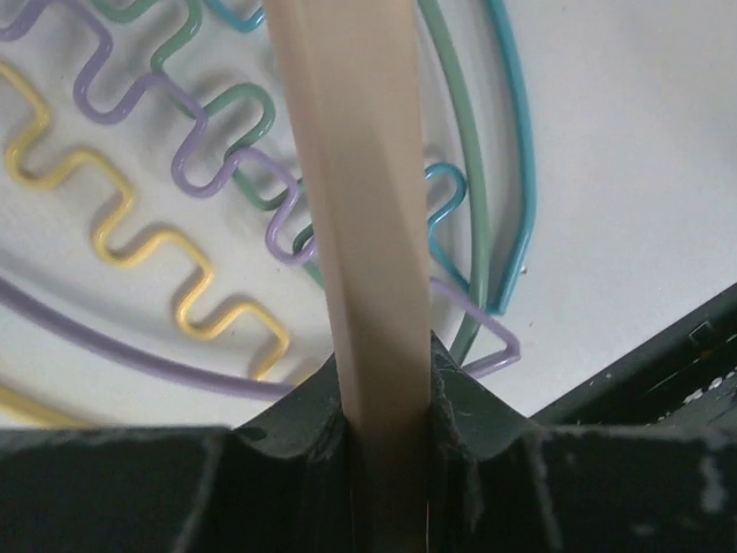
Q: Please tell me the depth of the spot at (174, 463) as seen from the camera. Report lengths in mm. Leave out the unit.
A: 41
Q: How far away does the spot at (205, 247) sit from the point where this was shot (mm)? Leave out the unit.
A: 231
Q: Compute the depth of the spot at (645, 72) in camera coordinates. Report lengths in mm. Leave out the unit.
A: 226
